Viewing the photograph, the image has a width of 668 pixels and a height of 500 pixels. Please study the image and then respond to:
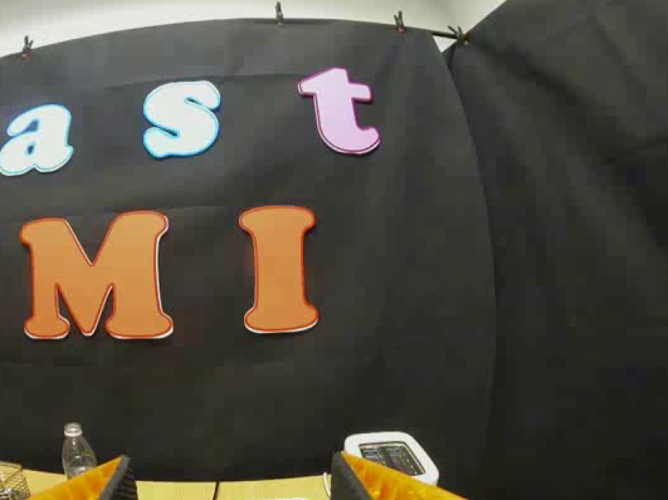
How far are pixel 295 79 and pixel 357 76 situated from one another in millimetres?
188

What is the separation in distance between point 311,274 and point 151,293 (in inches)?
13.69

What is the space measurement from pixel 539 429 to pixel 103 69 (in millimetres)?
1501

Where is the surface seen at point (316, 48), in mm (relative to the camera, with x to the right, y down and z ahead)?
(-10, -666, 1047)

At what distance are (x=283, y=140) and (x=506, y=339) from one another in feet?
2.539

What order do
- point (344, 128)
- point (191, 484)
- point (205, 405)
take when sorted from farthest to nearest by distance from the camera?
point (344, 128) → point (205, 405) → point (191, 484)

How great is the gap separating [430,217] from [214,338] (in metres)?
0.599

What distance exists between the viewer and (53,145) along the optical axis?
0.784 m

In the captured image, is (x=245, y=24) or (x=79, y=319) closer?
(x=79, y=319)

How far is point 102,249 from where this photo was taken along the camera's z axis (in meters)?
0.771

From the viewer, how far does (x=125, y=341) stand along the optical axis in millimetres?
752

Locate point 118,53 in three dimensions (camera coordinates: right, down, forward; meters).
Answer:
(-0.546, -0.652, 0.889)

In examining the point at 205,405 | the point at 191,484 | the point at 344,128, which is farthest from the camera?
the point at 344,128

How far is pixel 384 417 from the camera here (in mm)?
853

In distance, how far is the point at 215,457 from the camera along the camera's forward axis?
0.750m

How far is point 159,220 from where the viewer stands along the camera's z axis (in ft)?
2.675

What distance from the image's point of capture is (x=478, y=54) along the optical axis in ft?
3.706

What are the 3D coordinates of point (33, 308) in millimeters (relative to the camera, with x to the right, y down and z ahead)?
(-658, 139, 705)

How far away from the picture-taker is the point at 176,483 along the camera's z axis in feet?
2.150

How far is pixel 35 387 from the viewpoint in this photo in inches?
26.61

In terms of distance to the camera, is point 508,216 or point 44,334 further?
point 508,216

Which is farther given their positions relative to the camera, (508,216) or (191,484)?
(508,216)

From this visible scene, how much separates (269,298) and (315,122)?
50.3 centimetres
